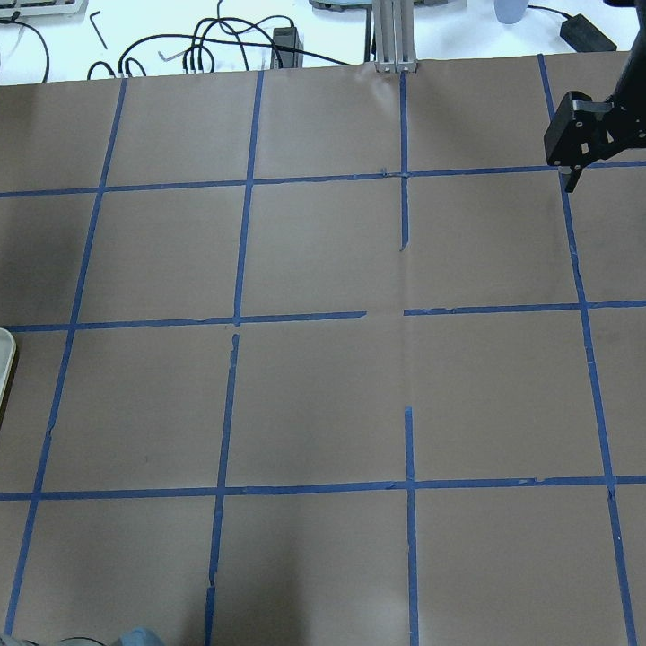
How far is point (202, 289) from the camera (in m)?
0.919
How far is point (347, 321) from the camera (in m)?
0.882
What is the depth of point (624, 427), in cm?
80.0
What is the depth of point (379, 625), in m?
0.720
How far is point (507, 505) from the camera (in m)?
0.767
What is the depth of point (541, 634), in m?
0.706
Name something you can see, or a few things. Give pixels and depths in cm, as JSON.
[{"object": "black power adapter", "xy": [581, 34], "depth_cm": 114.7}, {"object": "blue cup on desk", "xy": [509, 12], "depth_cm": 118.8}, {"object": "aluminium frame post", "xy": [394, 20], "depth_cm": 97.0}, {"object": "black cable bundle", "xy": [278, 35], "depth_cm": 120.8}]
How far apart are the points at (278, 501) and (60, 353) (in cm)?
38.5
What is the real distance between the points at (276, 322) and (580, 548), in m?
0.493
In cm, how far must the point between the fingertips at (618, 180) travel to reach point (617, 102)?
11.9
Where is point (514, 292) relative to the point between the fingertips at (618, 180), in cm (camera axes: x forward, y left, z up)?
32.9, 2.9, -8.3
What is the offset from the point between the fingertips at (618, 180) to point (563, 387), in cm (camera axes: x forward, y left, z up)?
27.1, -2.5, -21.2
